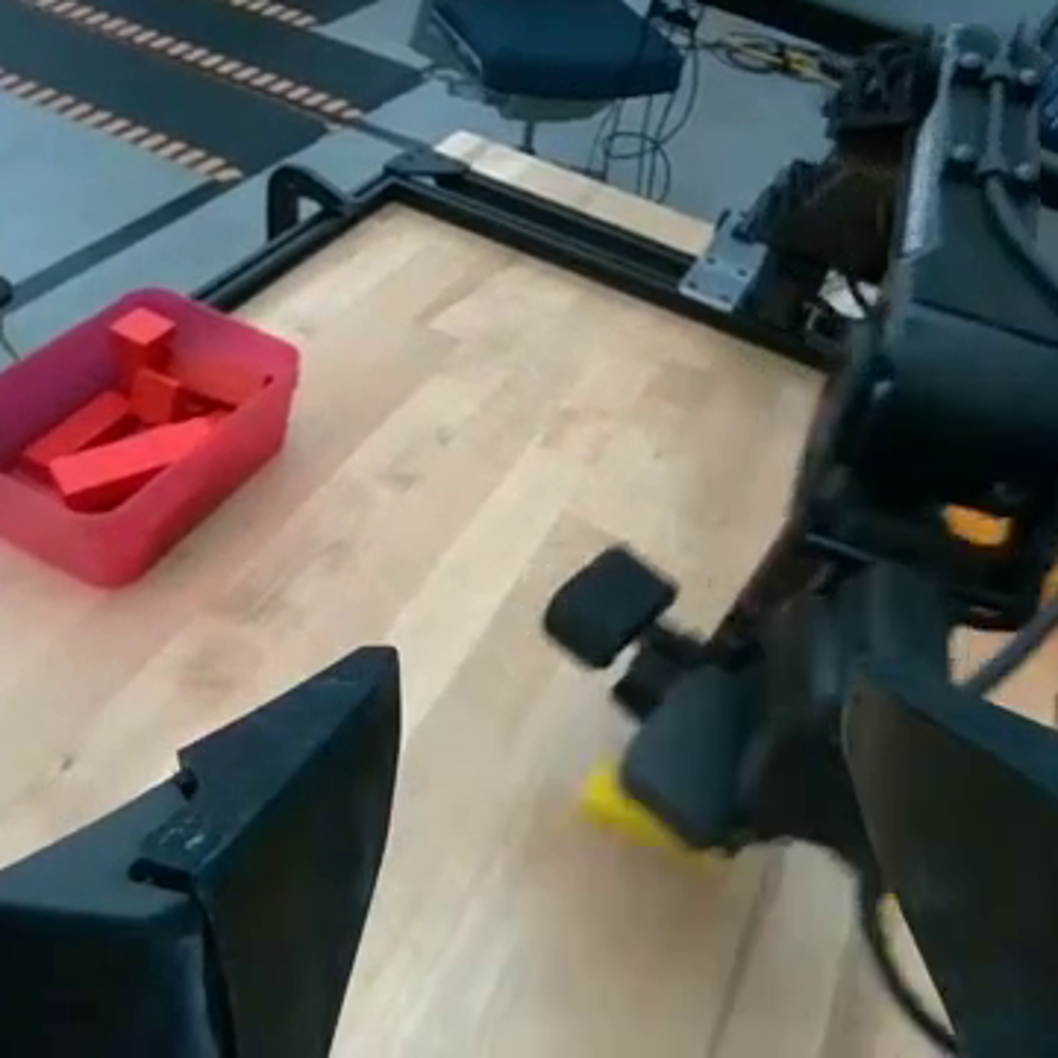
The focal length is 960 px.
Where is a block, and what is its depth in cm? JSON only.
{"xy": [95, 424], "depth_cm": 59.0}
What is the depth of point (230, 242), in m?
2.49
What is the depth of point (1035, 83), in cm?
36.4
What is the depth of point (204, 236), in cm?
248.3
